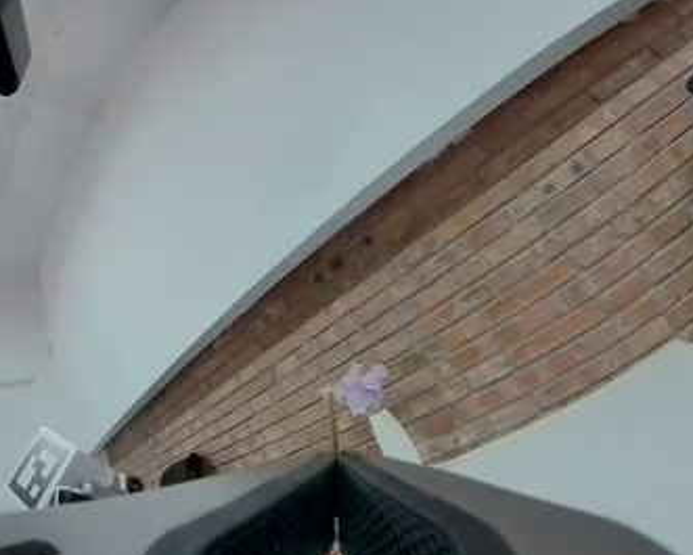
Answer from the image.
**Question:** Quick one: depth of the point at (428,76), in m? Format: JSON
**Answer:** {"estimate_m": 0.693}

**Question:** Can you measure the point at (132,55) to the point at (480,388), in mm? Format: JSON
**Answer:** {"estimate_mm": 2403}

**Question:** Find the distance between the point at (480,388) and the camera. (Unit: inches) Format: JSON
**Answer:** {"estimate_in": 29.0}

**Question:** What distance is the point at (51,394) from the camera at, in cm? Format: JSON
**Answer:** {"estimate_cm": 186.0}

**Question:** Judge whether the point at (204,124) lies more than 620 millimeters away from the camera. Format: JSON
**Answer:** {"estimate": true}

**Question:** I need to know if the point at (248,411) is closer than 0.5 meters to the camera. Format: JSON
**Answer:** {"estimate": false}

